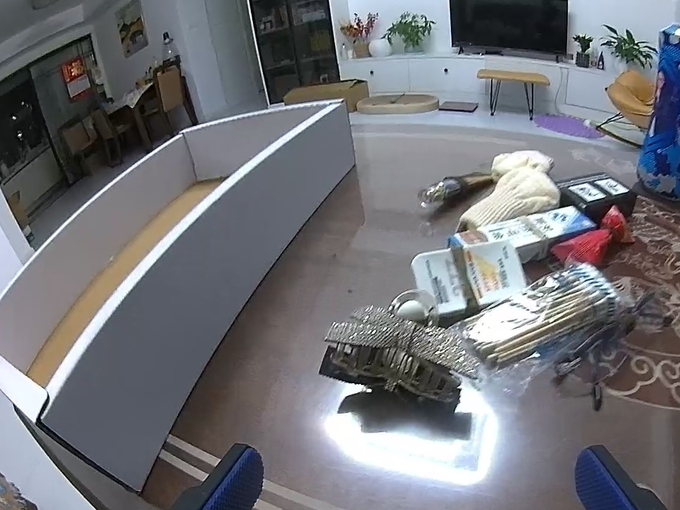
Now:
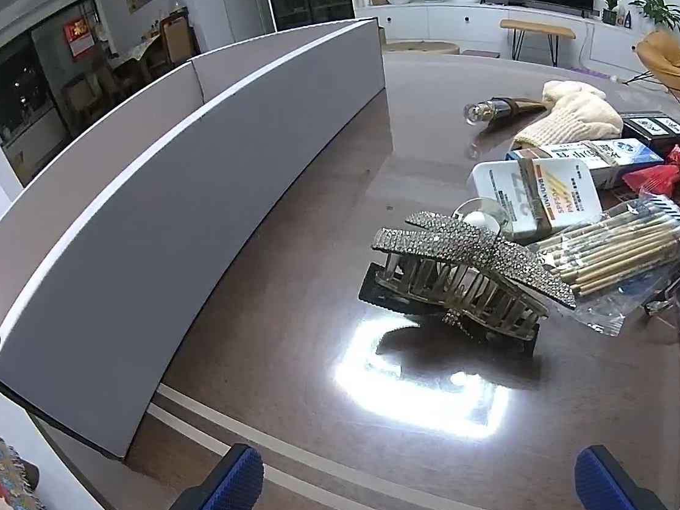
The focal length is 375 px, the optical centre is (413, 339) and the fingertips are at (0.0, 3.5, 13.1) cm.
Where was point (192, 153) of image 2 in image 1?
[190, 251]
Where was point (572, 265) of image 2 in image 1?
[491, 338]
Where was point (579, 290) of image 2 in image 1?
[497, 359]
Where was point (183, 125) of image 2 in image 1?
[183, 226]
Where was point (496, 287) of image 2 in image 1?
[417, 364]
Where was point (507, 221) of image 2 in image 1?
[435, 306]
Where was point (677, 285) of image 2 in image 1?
[590, 345]
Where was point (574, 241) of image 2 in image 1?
[495, 316]
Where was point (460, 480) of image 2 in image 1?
[394, 507]
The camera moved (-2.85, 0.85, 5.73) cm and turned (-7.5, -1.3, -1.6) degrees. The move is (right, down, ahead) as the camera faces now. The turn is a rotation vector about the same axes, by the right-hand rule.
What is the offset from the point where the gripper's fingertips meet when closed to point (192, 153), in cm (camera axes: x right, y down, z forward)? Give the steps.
Same point in image 1: (190, 251)
Lens distortion: too large to triangulate
Depth ≈ 17.1 cm
Right of the camera ≈ -12.9 cm
Down from the camera ≈ -10.9 cm
From the fingertips = (right, down, depth) - fingertips = (-12.9, -10.9, 17.1) - (0.0, 3.5, 13.1) = (-12.9, -14.4, 4.0) cm
Between the fingers? no
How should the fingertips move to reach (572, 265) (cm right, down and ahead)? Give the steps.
Same point in image 1: (491, 338)
Lens distortion: too large to triangulate
Depth ≈ 19.3 cm
Right of the camera ≈ 8.9 cm
Down from the camera ≈ -4.1 cm
From the fingertips = (right, down, depth) - fingertips = (8.9, -4.1, 19.3) - (0.0, 3.5, 13.1) = (8.9, -7.6, 6.2) cm
Between the fingers? no
